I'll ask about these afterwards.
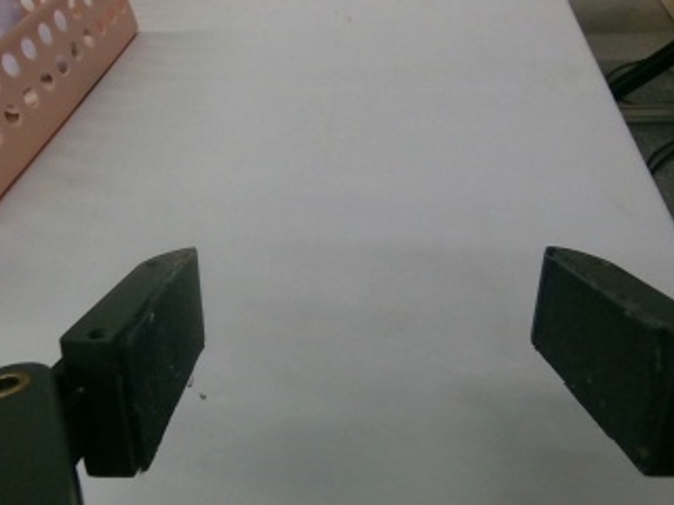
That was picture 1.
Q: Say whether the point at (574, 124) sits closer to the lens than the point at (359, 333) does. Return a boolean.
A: false
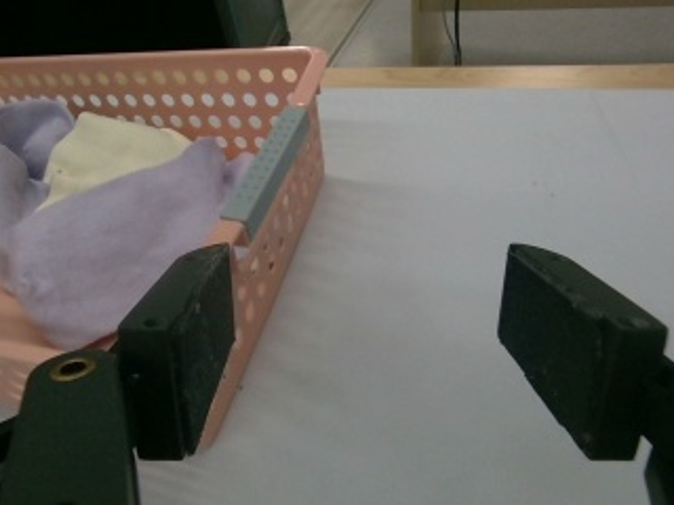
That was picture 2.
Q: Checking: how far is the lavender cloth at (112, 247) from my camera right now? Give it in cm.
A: approx. 24.5 centimeters
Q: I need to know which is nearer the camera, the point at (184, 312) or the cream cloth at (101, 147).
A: the point at (184, 312)
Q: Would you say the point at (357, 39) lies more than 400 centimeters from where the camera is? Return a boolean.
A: false
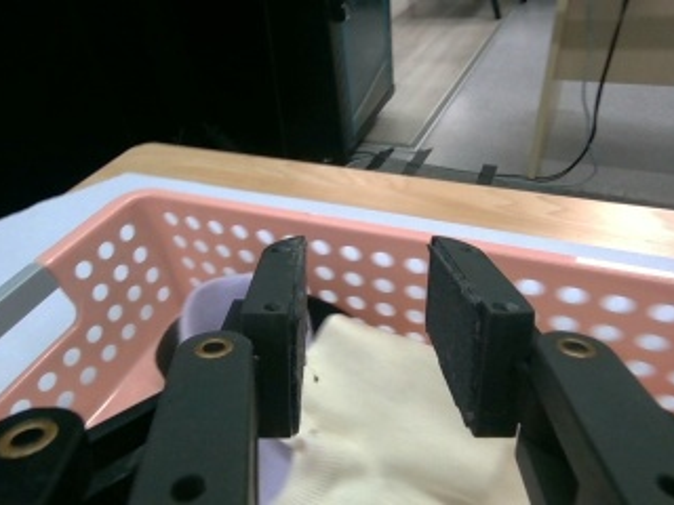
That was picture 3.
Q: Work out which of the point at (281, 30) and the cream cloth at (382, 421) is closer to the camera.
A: the cream cloth at (382, 421)
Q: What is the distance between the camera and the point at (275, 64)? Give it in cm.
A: approx. 130.1 centimeters
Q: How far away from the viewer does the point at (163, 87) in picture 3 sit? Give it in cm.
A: approx. 140.8 centimeters
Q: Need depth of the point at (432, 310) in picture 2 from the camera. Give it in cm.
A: approx. 22.6 centimeters
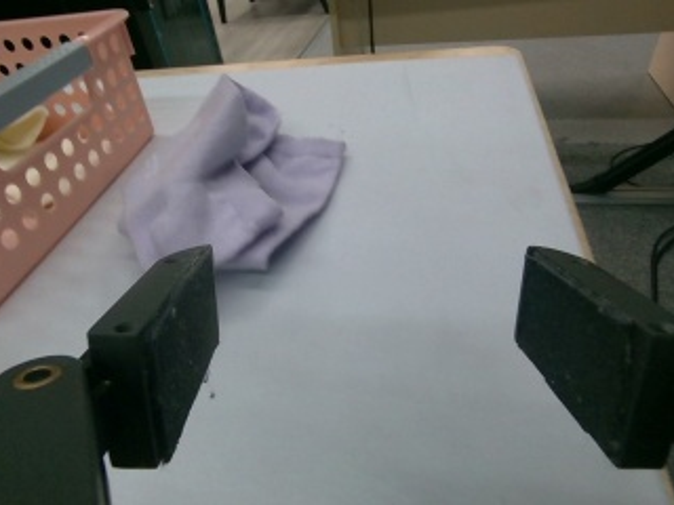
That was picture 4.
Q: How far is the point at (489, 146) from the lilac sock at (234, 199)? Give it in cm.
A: approx. 15.2 centimeters
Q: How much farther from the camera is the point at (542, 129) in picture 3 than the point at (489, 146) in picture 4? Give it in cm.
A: 114.1 centimeters
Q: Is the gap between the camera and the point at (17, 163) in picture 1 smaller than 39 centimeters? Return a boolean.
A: true
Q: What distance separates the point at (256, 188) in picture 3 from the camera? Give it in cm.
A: approx. 42.7 centimeters
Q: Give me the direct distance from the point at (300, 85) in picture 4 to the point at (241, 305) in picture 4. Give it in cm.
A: approx. 24.1 centimeters
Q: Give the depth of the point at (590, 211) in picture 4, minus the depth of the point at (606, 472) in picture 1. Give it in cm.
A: 114.2 centimeters
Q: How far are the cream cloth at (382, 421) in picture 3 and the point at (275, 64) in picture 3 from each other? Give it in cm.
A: approx. 129.7 centimeters
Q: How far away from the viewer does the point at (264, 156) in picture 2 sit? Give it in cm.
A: approx. 18.9 centimeters
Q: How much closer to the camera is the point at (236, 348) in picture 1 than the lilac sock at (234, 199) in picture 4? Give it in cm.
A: 7.6 centimeters
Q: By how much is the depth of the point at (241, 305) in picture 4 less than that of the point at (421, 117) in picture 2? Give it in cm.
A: 15.1 centimeters
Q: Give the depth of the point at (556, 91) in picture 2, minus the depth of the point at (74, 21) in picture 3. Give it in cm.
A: -79.3 centimeters
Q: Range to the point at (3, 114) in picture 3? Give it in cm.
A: approx. 102.8 centimeters
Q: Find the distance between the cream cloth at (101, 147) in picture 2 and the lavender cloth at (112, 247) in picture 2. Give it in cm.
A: approx. 7.2 centimeters
